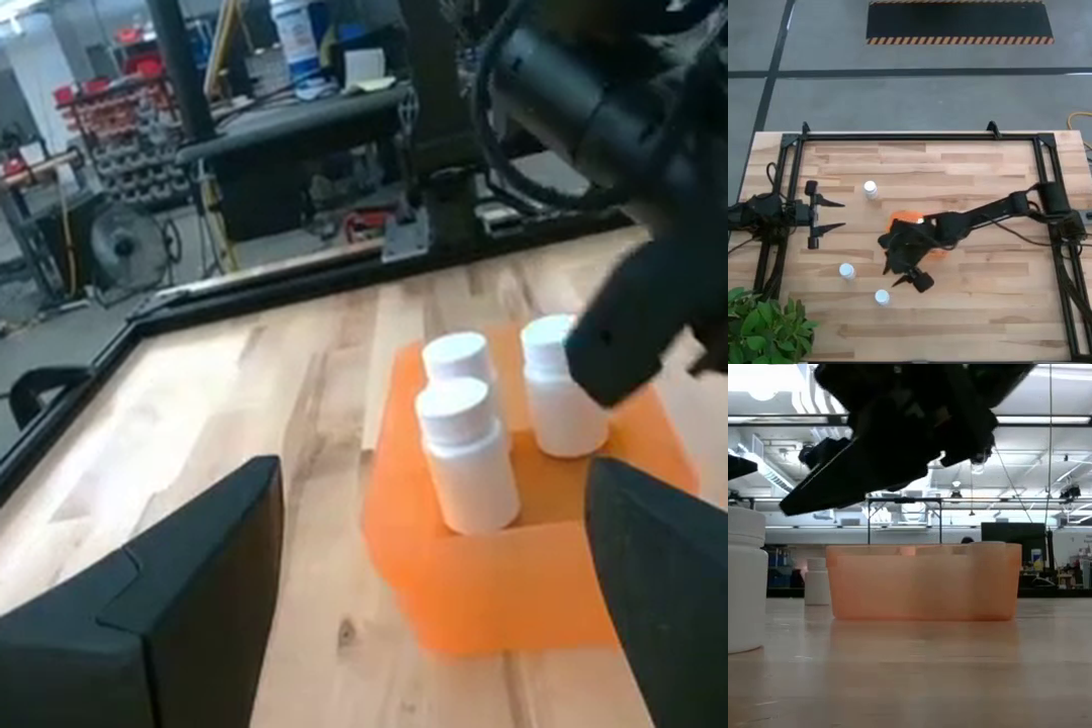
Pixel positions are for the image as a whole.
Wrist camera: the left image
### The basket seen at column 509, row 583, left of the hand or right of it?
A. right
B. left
A

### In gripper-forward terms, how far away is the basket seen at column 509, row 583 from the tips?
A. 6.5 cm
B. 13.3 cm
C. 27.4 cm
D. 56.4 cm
B

